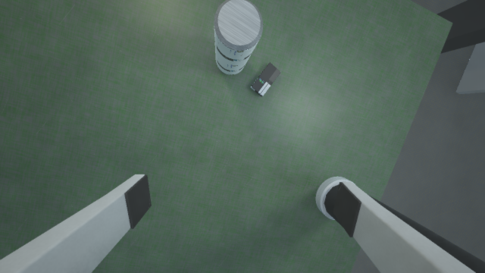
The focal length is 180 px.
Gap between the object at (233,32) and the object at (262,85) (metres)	0.031 m
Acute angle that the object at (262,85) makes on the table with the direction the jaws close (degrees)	54 degrees
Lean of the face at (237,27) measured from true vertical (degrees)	90 degrees
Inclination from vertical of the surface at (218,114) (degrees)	90 degrees
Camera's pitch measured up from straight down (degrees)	11 degrees
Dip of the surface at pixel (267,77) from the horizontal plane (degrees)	0 degrees
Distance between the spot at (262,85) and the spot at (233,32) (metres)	0.140 m
